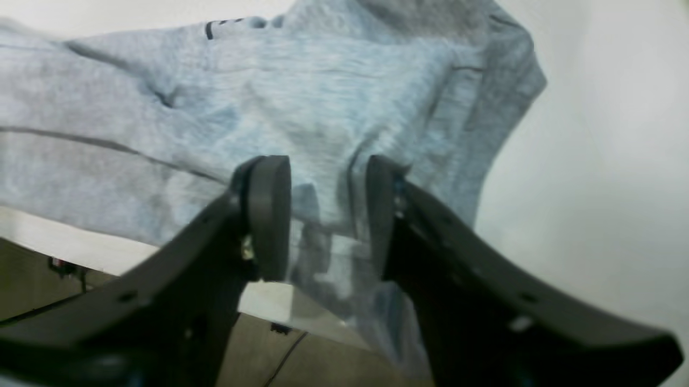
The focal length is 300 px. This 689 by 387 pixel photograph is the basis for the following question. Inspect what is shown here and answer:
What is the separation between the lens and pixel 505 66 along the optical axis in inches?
5.99

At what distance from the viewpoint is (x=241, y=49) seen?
0.174m

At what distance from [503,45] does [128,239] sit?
279 mm

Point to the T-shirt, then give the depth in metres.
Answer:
(269, 107), 0.163 metres

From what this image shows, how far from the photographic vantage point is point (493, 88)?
153mm

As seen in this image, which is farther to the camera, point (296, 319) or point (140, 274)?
point (296, 319)

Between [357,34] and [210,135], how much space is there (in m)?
0.101

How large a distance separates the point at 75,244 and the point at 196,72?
0.179 metres

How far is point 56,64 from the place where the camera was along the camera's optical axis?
208 millimetres

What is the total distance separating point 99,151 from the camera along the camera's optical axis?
21.9 centimetres

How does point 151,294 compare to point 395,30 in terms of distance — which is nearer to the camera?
point 151,294

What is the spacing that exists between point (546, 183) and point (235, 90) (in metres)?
0.187

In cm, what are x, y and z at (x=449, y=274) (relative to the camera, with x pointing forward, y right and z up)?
(6.5, 2.3, -1.8)

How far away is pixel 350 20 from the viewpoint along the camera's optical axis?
6.36 inches

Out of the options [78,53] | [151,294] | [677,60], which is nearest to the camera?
[151,294]

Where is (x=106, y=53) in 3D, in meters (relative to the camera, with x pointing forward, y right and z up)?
(0.207, -0.170, 0.100)

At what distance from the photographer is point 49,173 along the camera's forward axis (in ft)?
0.761

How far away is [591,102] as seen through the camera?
0.525ft
